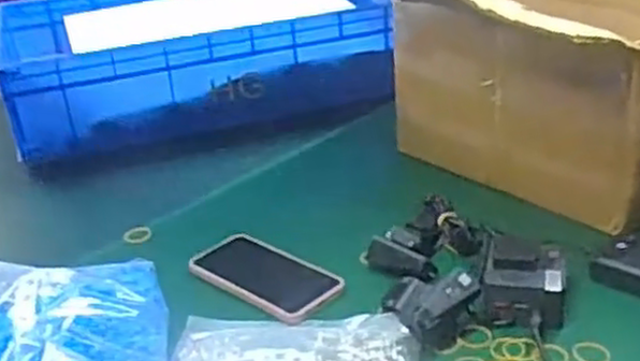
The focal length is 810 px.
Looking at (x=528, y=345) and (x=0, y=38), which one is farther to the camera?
(x=0, y=38)

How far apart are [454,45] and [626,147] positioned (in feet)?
0.760

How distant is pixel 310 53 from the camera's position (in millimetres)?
1261

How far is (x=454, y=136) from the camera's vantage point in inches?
39.87

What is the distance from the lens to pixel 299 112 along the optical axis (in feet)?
4.332

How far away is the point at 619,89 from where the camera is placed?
2.720ft

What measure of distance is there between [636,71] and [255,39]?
60.2 cm

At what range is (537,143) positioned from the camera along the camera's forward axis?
0.907 meters

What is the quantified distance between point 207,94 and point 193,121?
63mm

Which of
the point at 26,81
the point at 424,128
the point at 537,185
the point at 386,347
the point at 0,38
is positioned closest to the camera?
the point at 386,347

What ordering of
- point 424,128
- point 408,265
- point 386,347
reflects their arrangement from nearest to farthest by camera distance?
point 386,347, point 408,265, point 424,128

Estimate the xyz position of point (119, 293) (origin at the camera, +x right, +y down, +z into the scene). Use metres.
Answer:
(-0.185, 0.105, 0.750)

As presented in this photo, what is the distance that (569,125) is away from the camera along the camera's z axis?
872 mm

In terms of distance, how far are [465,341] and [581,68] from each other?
0.319m

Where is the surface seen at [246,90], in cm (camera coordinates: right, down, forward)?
(-11.3, -13.7, 126.2)

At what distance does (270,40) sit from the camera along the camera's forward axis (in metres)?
1.239

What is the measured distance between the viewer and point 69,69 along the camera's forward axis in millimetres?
1180

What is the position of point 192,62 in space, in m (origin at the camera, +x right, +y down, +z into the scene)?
(-0.188, -0.173, 1.223)

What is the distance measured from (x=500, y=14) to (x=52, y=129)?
705 mm

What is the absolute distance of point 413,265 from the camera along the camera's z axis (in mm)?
815

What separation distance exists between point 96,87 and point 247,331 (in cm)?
58.4

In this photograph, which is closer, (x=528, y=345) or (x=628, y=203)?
(x=528, y=345)

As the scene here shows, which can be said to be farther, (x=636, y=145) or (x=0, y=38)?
(x=0, y=38)
